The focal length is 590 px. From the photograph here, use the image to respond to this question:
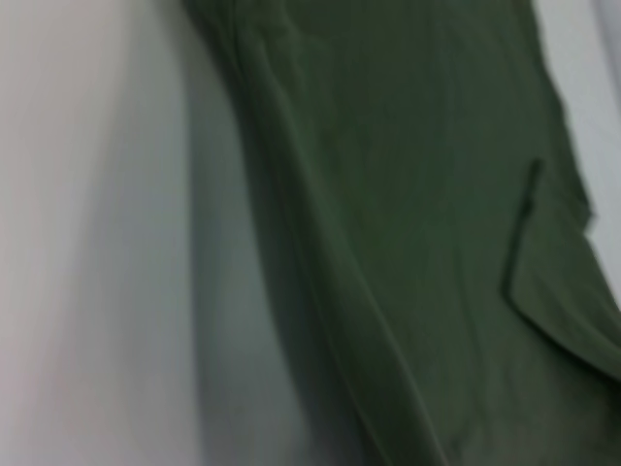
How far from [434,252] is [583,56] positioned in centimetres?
54.1

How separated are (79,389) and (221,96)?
0.451ft

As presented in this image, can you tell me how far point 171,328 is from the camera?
0.209m

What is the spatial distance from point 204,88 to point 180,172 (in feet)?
0.145

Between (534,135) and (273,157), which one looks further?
(534,135)

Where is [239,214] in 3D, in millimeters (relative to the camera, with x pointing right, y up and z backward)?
(-27, 9, -248)

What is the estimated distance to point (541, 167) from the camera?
1.659ft

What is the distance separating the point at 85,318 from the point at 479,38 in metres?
0.414

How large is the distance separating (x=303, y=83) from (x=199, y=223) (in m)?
0.110

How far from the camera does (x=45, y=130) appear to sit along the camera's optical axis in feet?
0.642

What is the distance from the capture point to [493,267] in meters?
0.398

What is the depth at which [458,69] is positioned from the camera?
44.4 cm

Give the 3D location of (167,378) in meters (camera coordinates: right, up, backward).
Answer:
(-0.047, -0.049, -0.203)

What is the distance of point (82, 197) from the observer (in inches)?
7.81

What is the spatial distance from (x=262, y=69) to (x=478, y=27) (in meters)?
0.288

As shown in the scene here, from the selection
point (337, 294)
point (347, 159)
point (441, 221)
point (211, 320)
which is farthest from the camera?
point (441, 221)

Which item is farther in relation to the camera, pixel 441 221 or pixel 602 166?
pixel 602 166

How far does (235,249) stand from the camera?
0.241 m

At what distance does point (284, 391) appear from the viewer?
23.9 centimetres

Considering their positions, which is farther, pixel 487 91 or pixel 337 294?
pixel 487 91

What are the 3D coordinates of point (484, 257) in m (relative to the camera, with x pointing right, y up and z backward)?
(0.120, -0.014, -0.393)

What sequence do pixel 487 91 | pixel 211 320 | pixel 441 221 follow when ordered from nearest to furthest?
pixel 211 320 → pixel 441 221 → pixel 487 91

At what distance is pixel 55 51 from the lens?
0.207 meters
